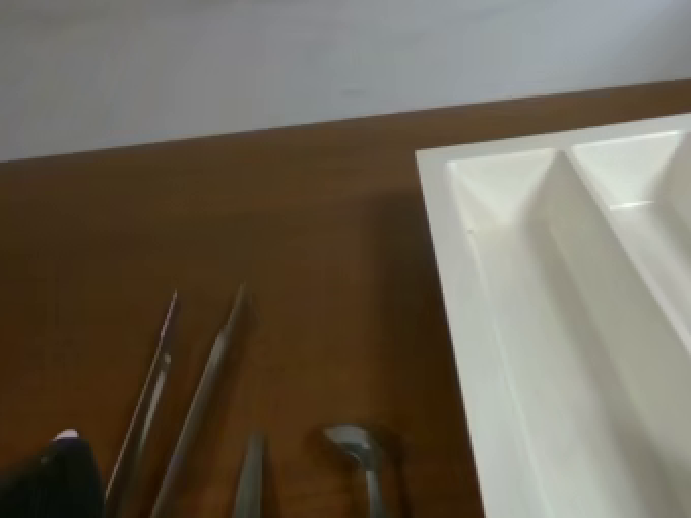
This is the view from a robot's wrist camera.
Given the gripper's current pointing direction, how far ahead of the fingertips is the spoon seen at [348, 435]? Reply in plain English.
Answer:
Along the tool axis, the spoon seen at [348, 435] sits beyond the tool tip by 160 millimeters.
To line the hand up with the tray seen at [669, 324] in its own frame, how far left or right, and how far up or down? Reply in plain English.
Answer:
To line the gripper up with the tray seen at [669, 324] in its own frame, it should move 107 millimeters right and 82 millimeters down.
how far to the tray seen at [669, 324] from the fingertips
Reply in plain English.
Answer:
Straight-line range from the fingertips to the tray: 211 millimeters.
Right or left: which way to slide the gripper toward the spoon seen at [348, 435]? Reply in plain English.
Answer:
The spoon seen at [348, 435] lies to the gripper's left.
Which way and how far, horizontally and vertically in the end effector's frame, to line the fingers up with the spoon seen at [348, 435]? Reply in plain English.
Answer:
The in-plane displacement from the gripper axis to the spoon seen at [348, 435] amounts to 31 millimeters left and 142 millimeters down.
